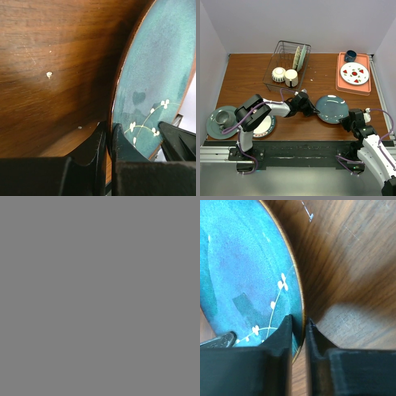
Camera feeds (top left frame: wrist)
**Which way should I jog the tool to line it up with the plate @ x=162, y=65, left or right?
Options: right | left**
right

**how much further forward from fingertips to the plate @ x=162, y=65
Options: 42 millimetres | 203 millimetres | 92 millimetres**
92 millimetres

